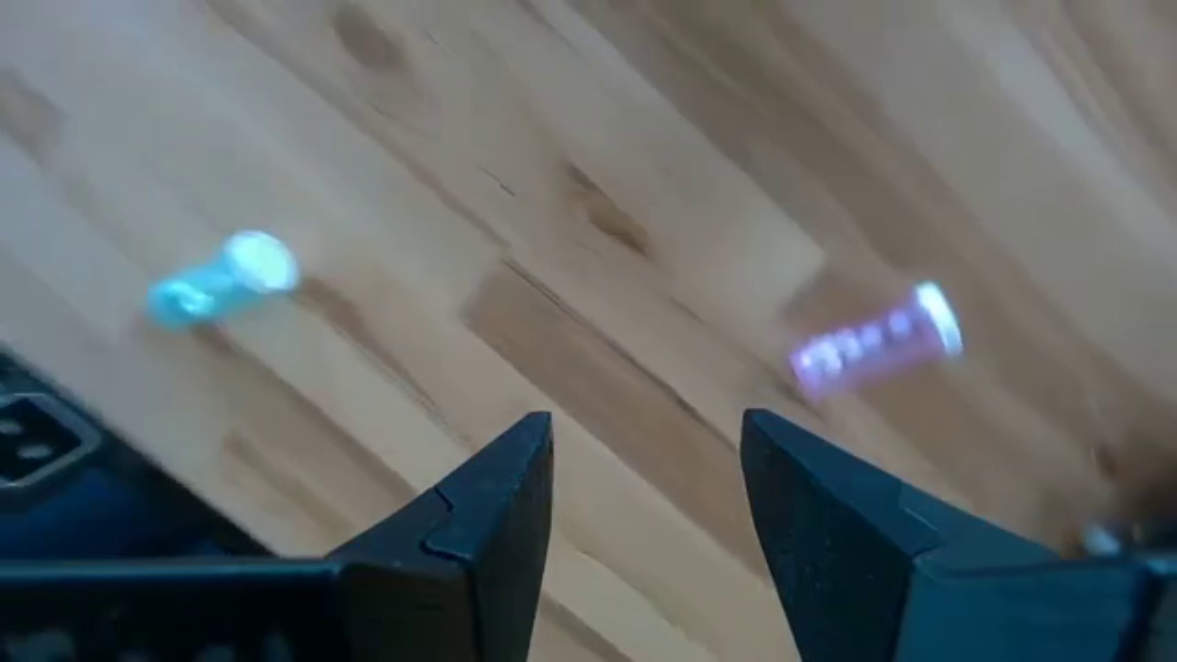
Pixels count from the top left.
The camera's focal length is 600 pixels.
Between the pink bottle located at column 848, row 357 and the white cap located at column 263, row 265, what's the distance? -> The real-world distance between the pink bottle located at column 848, row 357 and the white cap located at column 263, row 265 is approximately 26.2 cm.
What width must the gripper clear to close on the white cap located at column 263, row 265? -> Width-wise, the white cap located at column 263, row 265 comes in at 3.3 cm.
